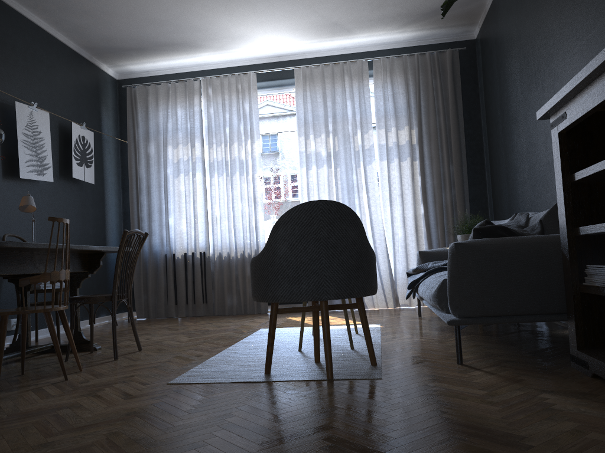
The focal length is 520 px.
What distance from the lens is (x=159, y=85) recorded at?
6261 millimetres

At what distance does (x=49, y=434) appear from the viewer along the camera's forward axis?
177cm

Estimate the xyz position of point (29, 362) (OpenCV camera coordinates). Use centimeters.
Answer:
(-175, 82, 335)

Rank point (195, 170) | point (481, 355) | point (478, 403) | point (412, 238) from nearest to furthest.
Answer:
point (478, 403) → point (481, 355) → point (412, 238) → point (195, 170)

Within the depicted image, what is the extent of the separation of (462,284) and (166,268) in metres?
4.32

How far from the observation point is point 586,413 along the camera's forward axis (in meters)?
1.66

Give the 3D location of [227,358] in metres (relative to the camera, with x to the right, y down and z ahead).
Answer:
(-0.44, 0.72, 3.03)

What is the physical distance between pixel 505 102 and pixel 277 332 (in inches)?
115

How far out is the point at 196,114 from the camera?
617cm

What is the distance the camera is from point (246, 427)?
1.71 m

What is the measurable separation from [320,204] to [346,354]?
40.1 inches

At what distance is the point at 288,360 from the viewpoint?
2.87 meters

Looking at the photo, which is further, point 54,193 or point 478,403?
point 54,193

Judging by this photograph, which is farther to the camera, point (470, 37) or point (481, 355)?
point (470, 37)

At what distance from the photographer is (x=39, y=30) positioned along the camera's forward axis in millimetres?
5004

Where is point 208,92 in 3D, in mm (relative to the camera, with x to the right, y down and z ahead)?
(-1089, -1660, 6091)

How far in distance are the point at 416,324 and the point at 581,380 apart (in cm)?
206

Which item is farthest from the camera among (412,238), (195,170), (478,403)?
(195,170)

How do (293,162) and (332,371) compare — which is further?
(293,162)

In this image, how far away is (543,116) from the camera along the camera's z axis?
7.79 ft

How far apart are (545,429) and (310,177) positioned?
4.53 metres

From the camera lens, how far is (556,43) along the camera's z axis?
342 centimetres

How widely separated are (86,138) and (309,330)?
3.22 metres
